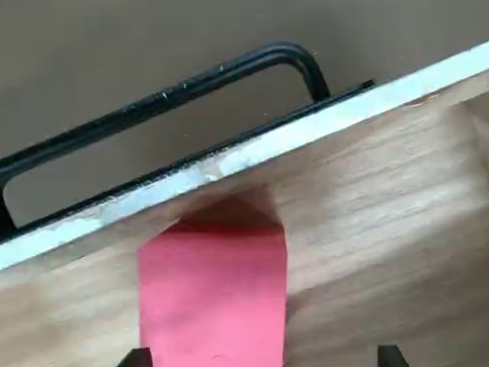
- If air were blown at the shallow light-wood tray at (x=397, y=224) from the outside inward toward the photo's middle, which way would the shallow light-wood tray at (x=397, y=224) be pushed, right or left? Answer in JSON.
- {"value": "left"}
- Scanning the camera image from right to left, does the thin black bar handle at (x=161, y=105) show up later than the gripper? Answer in JSON.
- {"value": "yes"}
